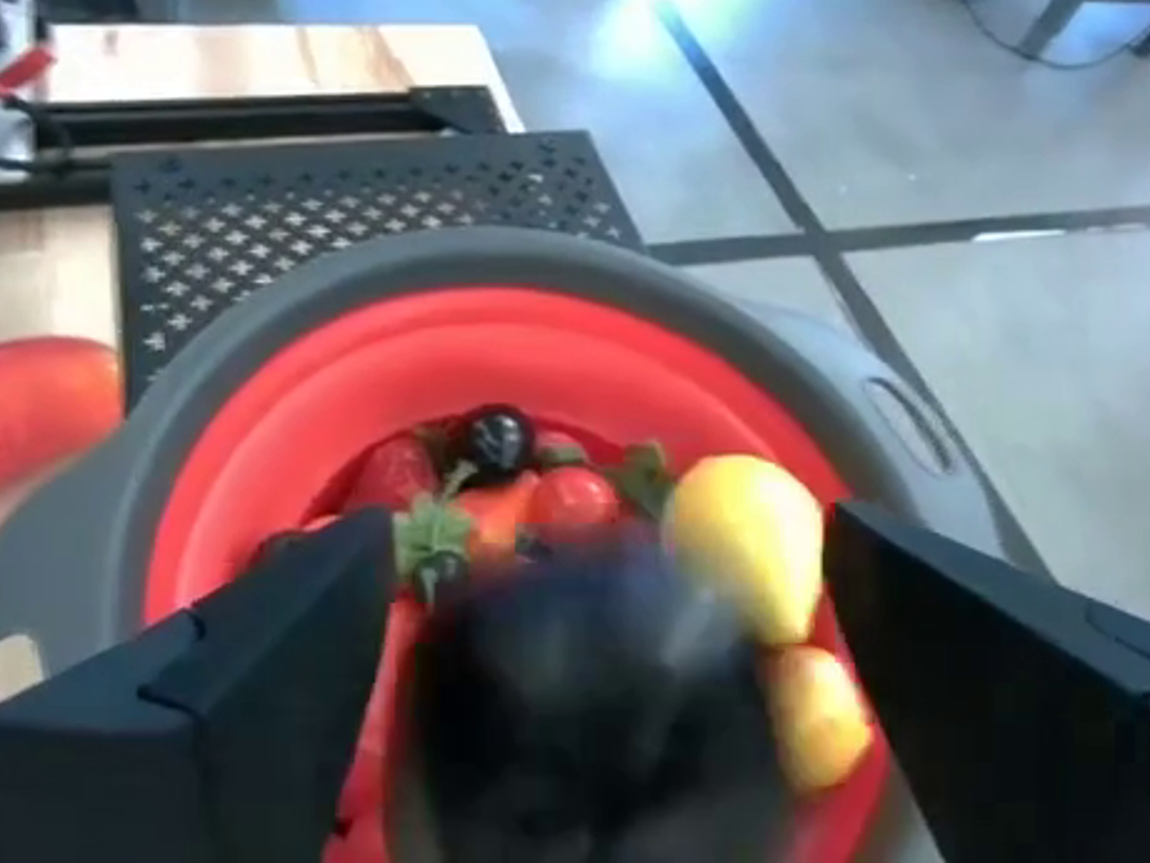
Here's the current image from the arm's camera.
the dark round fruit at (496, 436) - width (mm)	24
